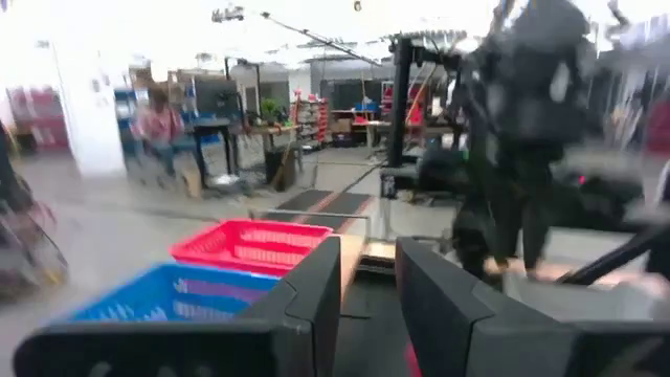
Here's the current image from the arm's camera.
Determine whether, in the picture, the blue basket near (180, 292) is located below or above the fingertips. below
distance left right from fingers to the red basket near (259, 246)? 11.0 centimetres to the left
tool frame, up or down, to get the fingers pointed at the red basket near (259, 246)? down
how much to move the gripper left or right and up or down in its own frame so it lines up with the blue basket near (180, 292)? 16.4 centimetres to the left, 14.9 centimetres down
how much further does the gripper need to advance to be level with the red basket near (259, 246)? 27.9 centimetres
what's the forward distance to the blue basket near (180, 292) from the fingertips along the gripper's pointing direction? 17.8 centimetres
